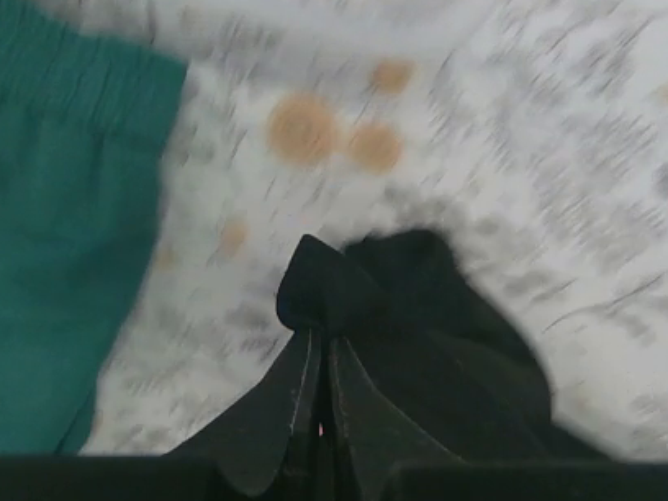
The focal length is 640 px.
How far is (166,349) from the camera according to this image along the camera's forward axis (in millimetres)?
350

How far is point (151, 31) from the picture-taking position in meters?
0.359

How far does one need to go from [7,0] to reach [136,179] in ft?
0.357

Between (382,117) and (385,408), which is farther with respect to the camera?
(382,117)

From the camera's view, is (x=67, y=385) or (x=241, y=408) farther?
(x=67, y=385)

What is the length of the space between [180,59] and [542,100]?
0.186 m

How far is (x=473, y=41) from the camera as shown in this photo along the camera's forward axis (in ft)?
1.113

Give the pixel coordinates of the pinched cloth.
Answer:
(331, 292)

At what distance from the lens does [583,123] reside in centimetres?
33.1

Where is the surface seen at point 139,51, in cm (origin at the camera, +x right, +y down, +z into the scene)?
(-9.6, -9.8, 31.9)

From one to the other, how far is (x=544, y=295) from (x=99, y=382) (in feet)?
0.805

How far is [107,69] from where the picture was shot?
1.038ft

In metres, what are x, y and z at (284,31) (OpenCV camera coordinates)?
(-0.027, -0.118, 0.351)

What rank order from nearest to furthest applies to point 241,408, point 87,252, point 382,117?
point 241,408 → point 87,252 → point 382,117

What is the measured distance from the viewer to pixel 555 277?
1.079 feet

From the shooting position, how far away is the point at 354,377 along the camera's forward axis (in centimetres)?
11.3

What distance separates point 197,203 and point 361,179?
0.296ft

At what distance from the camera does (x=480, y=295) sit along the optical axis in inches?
13.08
